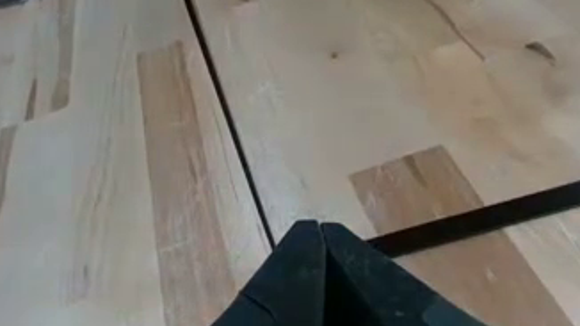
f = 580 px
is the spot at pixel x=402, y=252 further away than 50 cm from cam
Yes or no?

no

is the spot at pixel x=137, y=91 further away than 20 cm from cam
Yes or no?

yes

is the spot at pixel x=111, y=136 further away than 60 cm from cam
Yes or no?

no

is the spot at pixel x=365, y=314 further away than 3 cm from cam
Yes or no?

yes

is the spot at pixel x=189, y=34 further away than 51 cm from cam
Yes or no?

no

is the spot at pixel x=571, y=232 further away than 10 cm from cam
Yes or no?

yes

